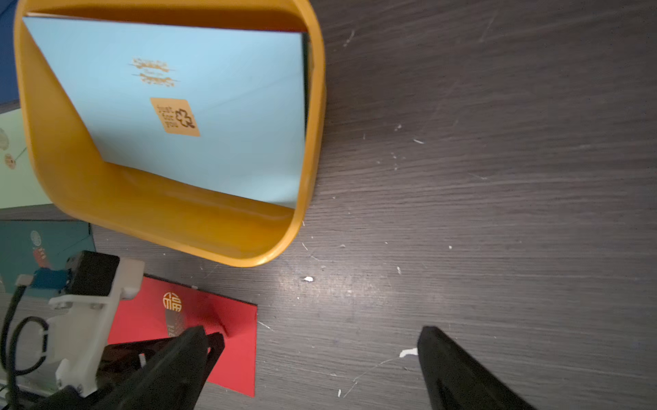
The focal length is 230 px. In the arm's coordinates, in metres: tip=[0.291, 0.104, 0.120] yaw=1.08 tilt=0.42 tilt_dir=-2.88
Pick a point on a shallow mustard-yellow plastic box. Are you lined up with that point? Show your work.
Shallow mustard-yellow plastic box: at (103, 188)
Where the gripper would land: (357, 247)
Offset right in the image ≈ -0.233 m
Offset up in the image ≈ 0.043 m
Image right, in the arm's axes = (cos(yaw), sin(yaw)) = (cos(1.08), sin(1.08)) = (0.471, 0.882)
Image up, in the arm's axes = (-sin(yaw), cos(yaw)) = (-0.882, 0.471)
Move = offset right × image right + offset up × image up = -0.233 × (0.471, 0.882) + 0.043 × (-0.882, 0.471) = (-0.148, -0.185) m
Target = tip + move = (0.291, 0.104) + (-0.148, -0.185) = (0.143, -0.081) m
Distance to move = √((-0.148)² + (-0.185)²) = 0.237 m
Lined up (within 0.02 m)? 0.237 ≥ 0.02, so no
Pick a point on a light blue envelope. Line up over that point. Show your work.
Light blue envelope: at (117, 64)
Where the gripper would land: (357, 247)
Offset right in the image ≈ -0.159 m
Offset up in the image ≈ 0.128 m
Image right, in the arm's axes = (cos(yaw), sin(yaw)) = (cos(1.08), sin(1.08)) = (0.471, 0.882)
Image up, in the arm's axes = (-sin(yaw), cos(yaw)) = (-0.882, 0.471)
Move = offset right × image right + offset up × image up = -0.159 × (0.471, 0.882) + 0.128 × (-0.882, 0.471) = (-0.188, -0.080) m
Target = tip + move = (0.291, 0.104) + (-0.188, -0.080) = (0.103, 0.024) m
Distance to move = √((-0.188)² + (-0.080)²) = 0.204 m
Already lined up (within 0.02 m)? 0.204 ≥ 0.02, so no
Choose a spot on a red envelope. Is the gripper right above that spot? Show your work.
Red envelope: at (167, 308)
Where the gripper would land: (357, 247)
Offset right in the image ≈ -0.228 m
Offset up in the image ≈ -0.097 m
Image right, in the arm's axes = (cos(yaw), sin(yaw)) = (cos(1.08), sin(1.08)) = (0.471, 0.882)
Image up, in the arm's axes = (-sin(yaw), cos(yaw)) = (-0.882, 0.471)
Move = offset right × image right + offset up × image up = -0.228 × (0.471, 0.882) + (-0.097) × (-0.882, 0.471) = (-0.022, -0.247) m
Target = tip + move = (0.291, 0.104) + (-0.022, -0.247) = (0.269, -0.143) m
Distance to move = √((-0.022)² + (-0.247)²) = 0.248 m
Lined up (within 0.02 m)? 0.248 ≥ 0.02, so no
